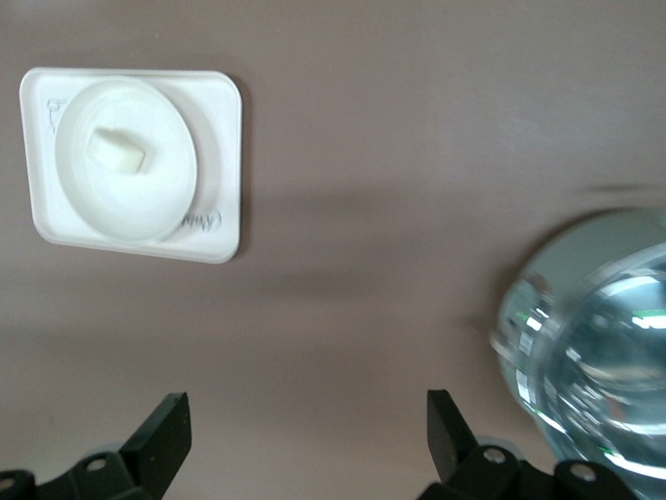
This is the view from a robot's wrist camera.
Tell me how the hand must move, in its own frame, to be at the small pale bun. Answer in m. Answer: 0.235 metres to the left, 0.139 metres up and 0.313 metres forward
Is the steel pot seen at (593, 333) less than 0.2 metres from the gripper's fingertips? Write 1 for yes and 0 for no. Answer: 0
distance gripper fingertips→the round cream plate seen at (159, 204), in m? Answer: ~0.417 metres
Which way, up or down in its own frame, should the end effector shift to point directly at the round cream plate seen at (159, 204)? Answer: up
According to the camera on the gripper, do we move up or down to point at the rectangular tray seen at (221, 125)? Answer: up
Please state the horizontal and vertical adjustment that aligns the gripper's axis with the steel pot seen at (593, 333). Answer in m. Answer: 0.256 metres to the right and 0.042 metres down
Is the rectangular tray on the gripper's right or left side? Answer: left
